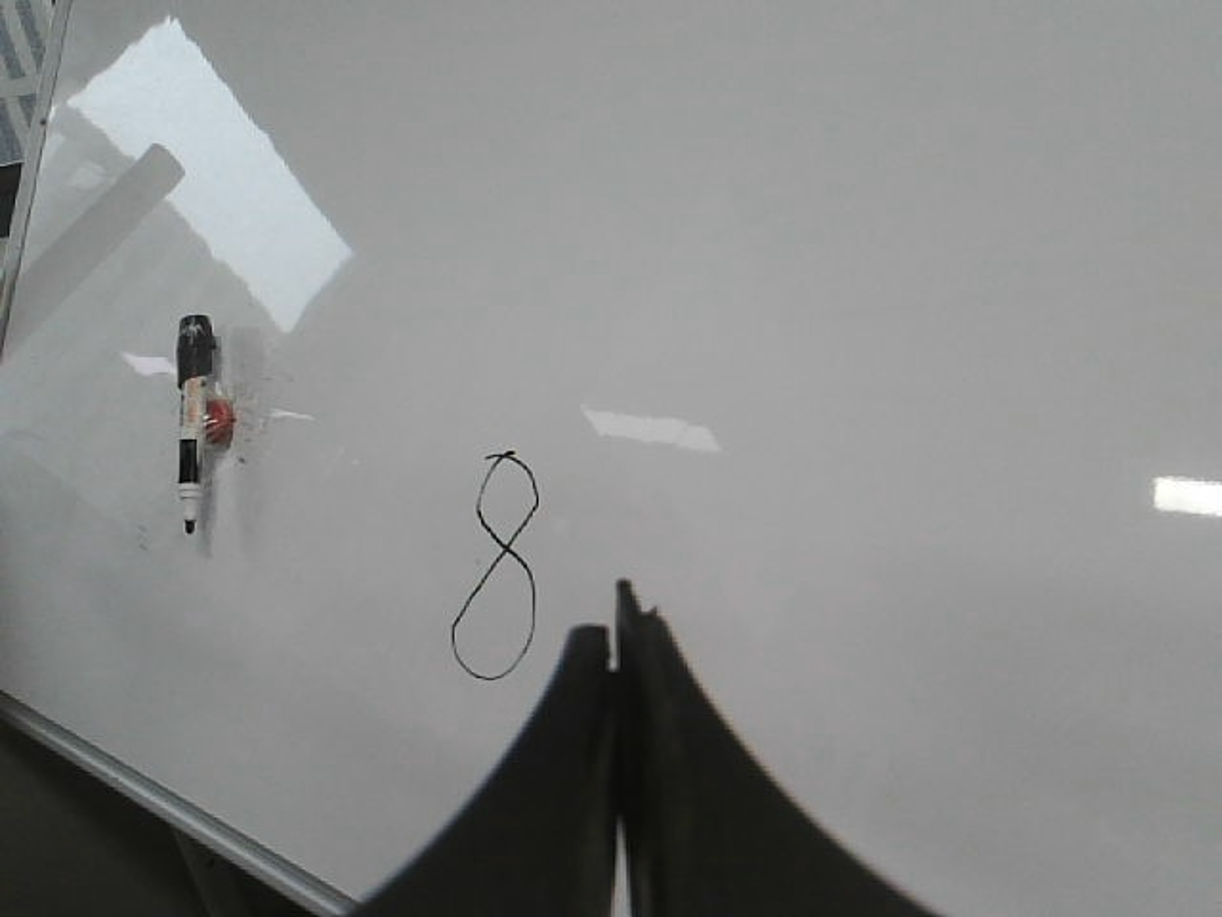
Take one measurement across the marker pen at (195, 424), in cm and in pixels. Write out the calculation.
Real size ≈ 13.3 cm
Endpoints: (195, 316), (195, 524)
Size in the image = 524 - 316 = 208 px
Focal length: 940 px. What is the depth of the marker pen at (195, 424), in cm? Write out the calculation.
Depth = focal length × real size / size in the image = 940 × 13.3 / 208 = 60.1 cm
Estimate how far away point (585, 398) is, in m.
0.46
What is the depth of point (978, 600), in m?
0.35
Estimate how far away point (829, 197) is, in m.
0.40
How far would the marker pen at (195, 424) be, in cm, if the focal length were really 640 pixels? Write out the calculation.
Depth = focal length × real size / size in the image = 640 × 13.3 / 208 = 40.9 cm
